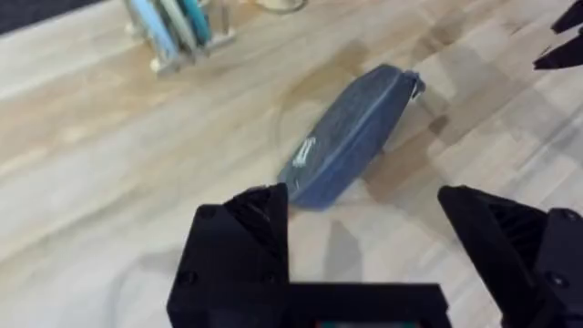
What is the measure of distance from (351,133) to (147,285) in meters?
0.283

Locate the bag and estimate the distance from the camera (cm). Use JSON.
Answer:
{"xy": [351, 137], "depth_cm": 37.1}

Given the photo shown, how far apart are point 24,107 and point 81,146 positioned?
8.6 centimetres

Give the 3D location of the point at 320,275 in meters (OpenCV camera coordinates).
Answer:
(0.038, 0.133, 0.406)

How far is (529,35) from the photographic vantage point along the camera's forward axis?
2.008ft

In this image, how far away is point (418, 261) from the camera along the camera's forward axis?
434mm

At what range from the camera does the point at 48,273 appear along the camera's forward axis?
1.162 ft

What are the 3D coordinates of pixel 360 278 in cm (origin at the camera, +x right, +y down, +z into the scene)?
(8.9, 13.8, 41.4)

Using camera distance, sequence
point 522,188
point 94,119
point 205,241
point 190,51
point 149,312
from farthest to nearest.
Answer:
point 522,188
point 190,51
point 94,119
point 149,312
point 205,241

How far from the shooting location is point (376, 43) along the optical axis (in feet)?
1.768

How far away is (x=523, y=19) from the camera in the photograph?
24.52 inches

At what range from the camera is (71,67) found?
431 mm

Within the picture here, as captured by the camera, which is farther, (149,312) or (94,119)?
(94,119)

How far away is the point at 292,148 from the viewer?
45.2 cm

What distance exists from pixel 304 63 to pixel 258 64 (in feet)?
0.232

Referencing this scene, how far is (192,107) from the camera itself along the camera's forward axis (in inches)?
17.50

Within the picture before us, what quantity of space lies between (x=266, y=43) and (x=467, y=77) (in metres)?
0.337

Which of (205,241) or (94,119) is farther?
(94,119)
